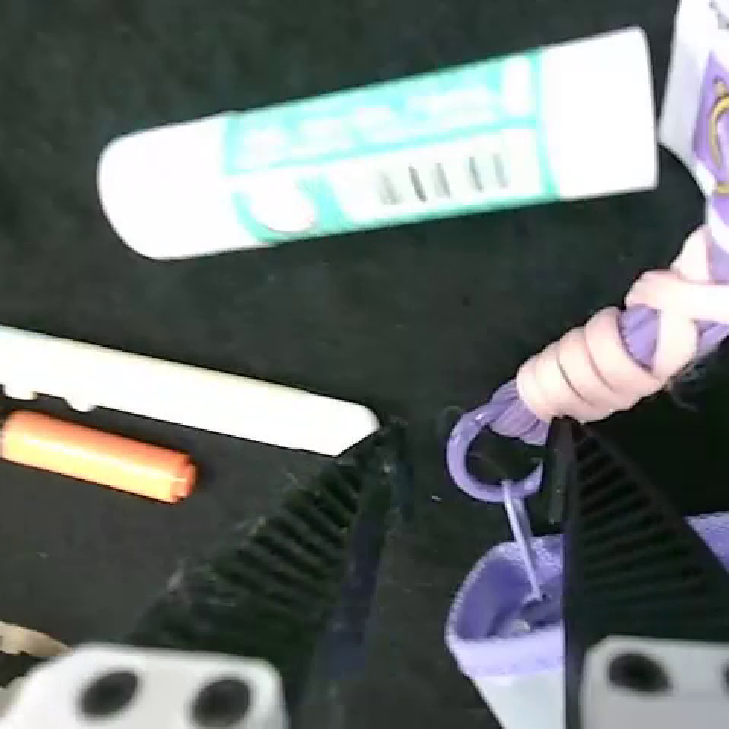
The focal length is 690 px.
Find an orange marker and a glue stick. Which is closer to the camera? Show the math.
Orange marker: at (84, 452), depth ≈ 15.9 cm
Glue stick: at (378, 142), depth ≈ 9.5 cm
Depths: 9.5 < 15.9
Closer: glue stick
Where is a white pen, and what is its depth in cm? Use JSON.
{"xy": [159, 387], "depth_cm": 14.5}
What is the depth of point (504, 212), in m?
0.12
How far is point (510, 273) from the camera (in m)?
0.12
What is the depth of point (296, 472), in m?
0.16
